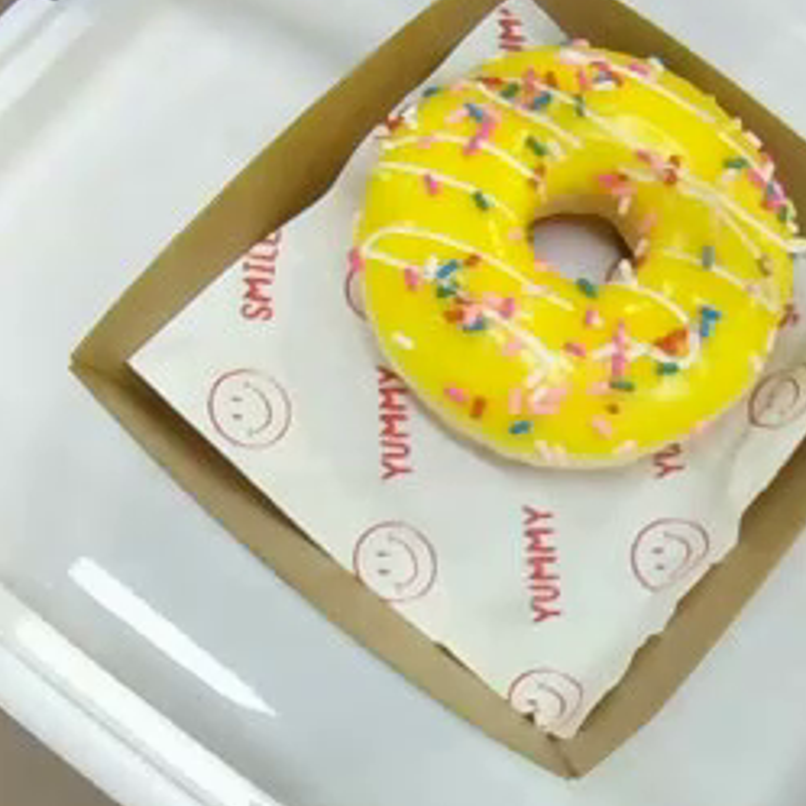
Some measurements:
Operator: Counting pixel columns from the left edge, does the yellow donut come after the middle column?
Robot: yes
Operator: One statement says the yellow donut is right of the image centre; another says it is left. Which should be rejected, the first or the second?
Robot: the second
